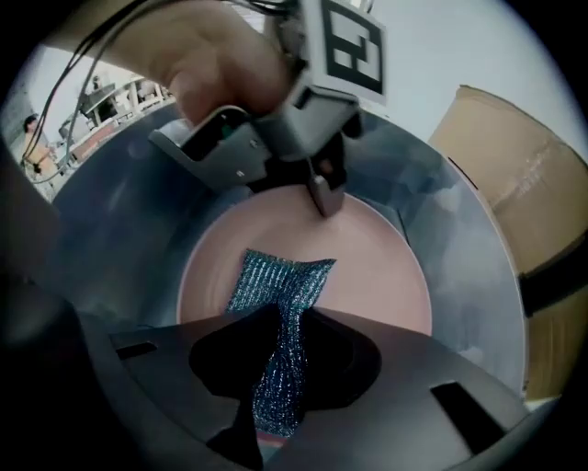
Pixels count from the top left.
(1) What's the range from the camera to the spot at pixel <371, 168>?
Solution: Around 18.1 cm.
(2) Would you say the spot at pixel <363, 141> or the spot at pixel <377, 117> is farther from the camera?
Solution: The spot at pixel <363, 141>.
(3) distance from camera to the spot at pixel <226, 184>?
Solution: Around 8.2 cm.
